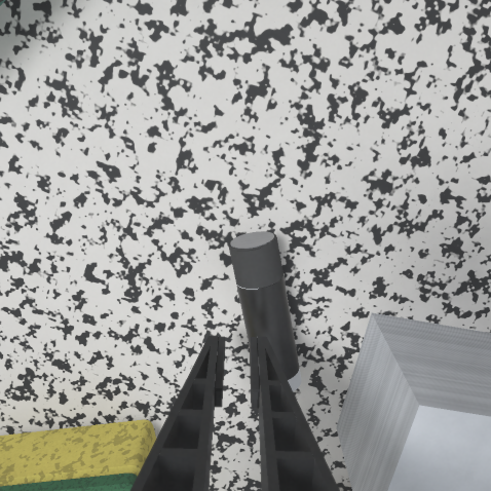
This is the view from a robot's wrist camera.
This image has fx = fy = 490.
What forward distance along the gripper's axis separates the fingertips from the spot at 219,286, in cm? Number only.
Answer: 2
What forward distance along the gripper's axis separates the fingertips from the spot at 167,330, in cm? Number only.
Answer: 2
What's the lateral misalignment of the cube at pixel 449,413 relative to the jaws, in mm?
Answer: right 50
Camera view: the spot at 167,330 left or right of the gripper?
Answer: left
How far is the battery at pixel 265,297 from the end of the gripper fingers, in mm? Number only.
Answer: 16
